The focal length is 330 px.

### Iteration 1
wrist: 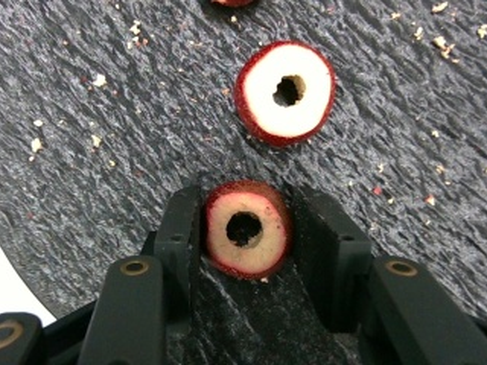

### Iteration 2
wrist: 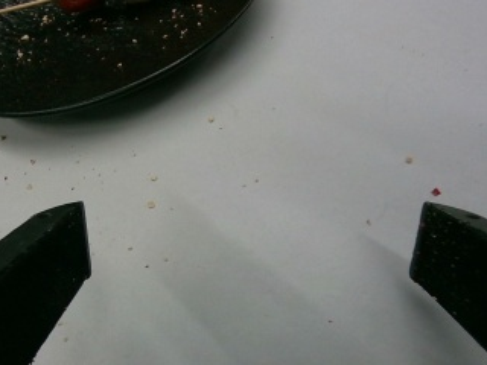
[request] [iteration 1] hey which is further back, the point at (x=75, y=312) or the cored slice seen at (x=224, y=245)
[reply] The cored slice seen at (x=224, y=245)
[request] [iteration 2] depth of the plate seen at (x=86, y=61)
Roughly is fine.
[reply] 18 cm
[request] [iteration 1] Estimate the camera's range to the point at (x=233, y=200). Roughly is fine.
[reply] 9 cm
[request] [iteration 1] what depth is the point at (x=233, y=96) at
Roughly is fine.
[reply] 12 cm
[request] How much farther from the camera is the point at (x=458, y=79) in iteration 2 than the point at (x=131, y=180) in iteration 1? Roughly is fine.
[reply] 3 cm
